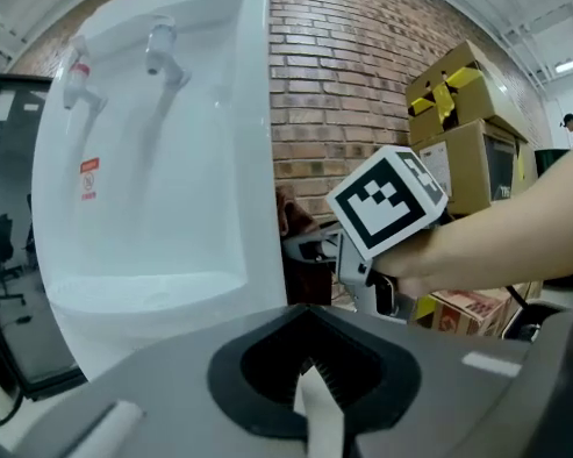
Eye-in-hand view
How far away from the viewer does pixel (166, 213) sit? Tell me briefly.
14.6 cm, roughly.
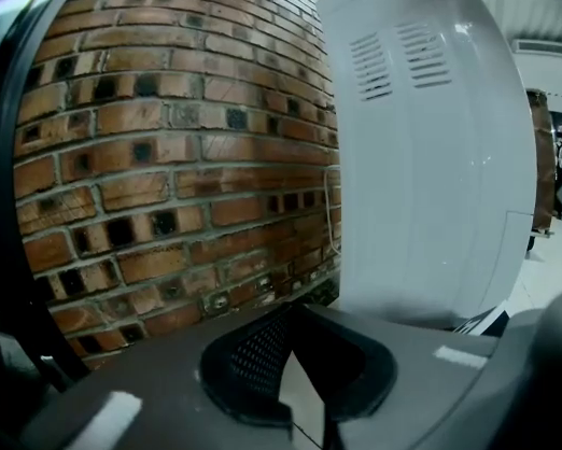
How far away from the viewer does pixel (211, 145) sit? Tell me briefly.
26.5 cm, roughly.
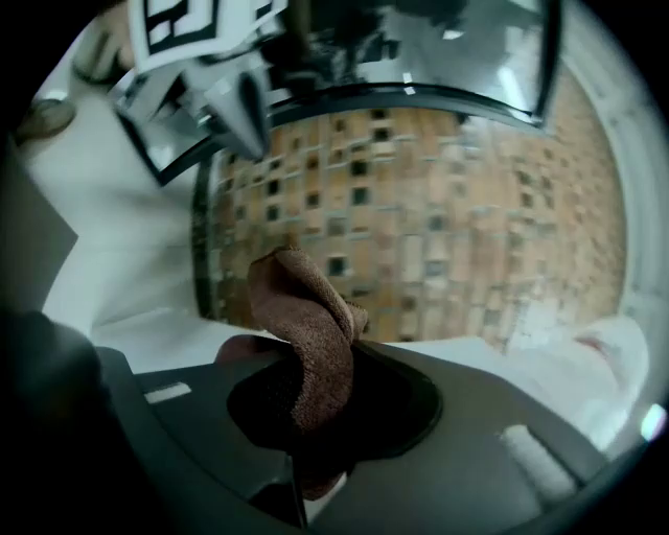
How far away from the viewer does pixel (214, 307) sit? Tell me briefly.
48.2 cm, roughly.
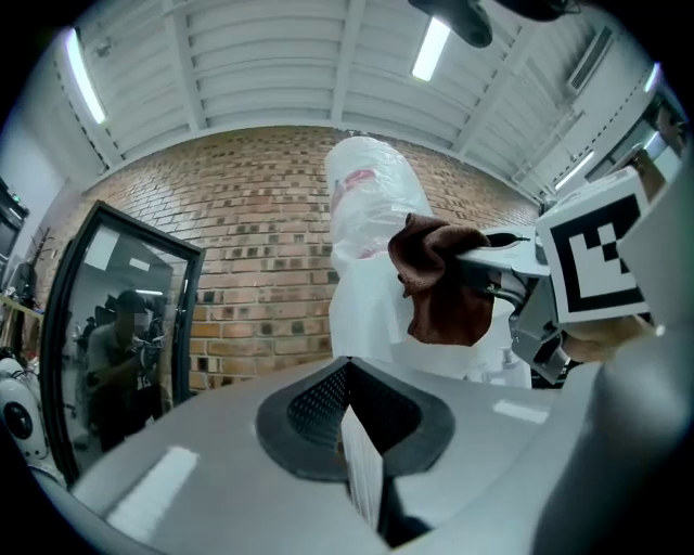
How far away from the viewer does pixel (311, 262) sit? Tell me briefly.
62.9 cm, roughly.
